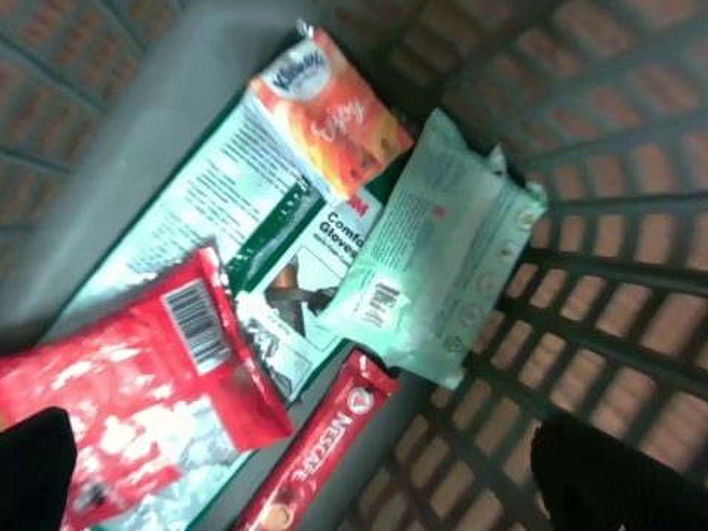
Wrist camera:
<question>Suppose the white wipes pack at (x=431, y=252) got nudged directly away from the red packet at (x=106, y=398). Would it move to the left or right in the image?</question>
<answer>right</answer>
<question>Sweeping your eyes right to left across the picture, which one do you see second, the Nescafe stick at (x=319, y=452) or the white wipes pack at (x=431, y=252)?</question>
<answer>the Nescafe stick</answer>
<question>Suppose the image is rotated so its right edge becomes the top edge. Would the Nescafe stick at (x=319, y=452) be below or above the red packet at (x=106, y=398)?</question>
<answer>above</answer>
